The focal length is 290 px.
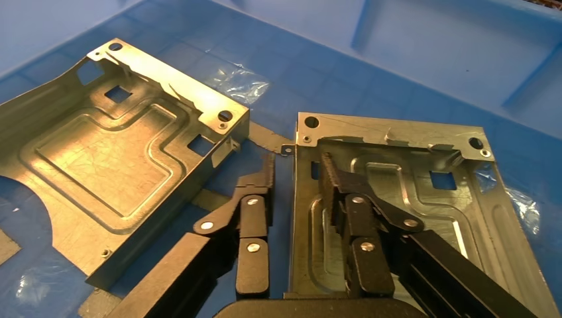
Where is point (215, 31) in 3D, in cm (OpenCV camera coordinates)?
(-7.5, -14.6, 32.2)

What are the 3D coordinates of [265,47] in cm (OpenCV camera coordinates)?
(-1.9, -12.5, 31.4)

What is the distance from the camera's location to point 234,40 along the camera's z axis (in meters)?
0.315

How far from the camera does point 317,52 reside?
31.6 centimetres

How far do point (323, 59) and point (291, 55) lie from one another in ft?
0.113

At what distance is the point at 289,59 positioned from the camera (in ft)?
1.005

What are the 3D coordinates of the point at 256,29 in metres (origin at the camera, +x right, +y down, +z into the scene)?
(-0.030, -0.152, 0.329)

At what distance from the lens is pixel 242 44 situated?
313 mm

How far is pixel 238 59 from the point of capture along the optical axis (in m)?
0.299

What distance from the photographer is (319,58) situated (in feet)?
1.022

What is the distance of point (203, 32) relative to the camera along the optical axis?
0.318 meters

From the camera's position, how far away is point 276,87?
0.281 m

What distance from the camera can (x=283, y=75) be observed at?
292 millimetres
